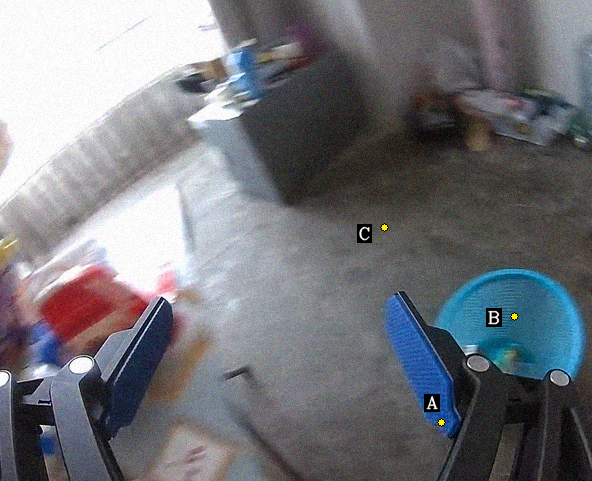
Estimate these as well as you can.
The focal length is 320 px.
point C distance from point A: 91.4 cm
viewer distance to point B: 50.3 cm
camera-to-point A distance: 7.1 cm
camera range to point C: 95.1 cm
